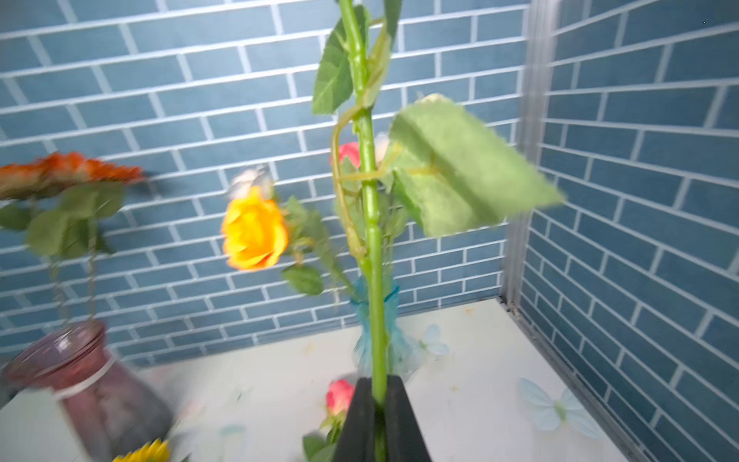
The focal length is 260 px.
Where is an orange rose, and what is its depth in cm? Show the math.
Location: (255, 231)
Edge pixels: (243, 198), (263, 268)
Size in pixels = √((263 − 243)² + (268 − 198)²) = 73 px
True size ≈ 6.9 cm
Depth = focal length × true size ÷ size in pixels = 260 × 6.9 ÷ 73 = 24.6 cm
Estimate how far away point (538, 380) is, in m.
0.465
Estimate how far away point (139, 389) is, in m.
0.423
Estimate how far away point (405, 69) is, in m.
0.457
